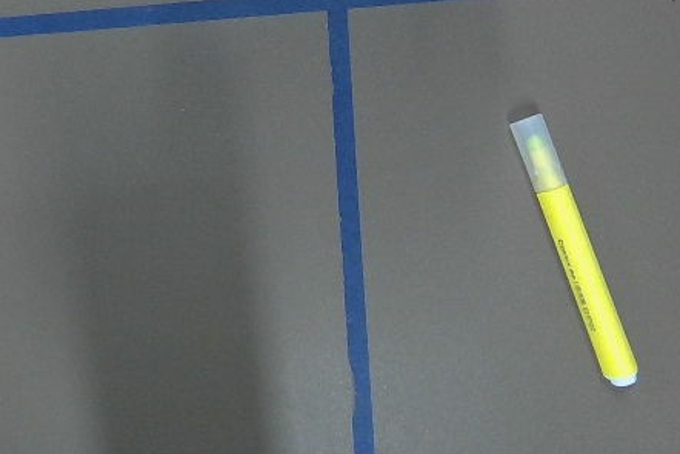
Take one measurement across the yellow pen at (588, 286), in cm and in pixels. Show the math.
Physical size: about 13.4 cm
Edges: (526, 119), (626, 386)
Size in pixels = sqrt((626 - 526)^2 + (386 - 119)^2) = 285 px
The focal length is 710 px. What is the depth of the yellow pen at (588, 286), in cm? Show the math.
Depth = focal length * physical size / size in pixels = 710 * 13.4 / 285 = 33.4 cm
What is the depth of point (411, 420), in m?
0.352
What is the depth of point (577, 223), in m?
0.335
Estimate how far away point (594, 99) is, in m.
0.344
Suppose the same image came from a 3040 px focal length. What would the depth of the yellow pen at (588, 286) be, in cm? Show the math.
Depth = focal length * physical size / size in pixels = 3040 * 13.4 / 285 = 142.9 cm
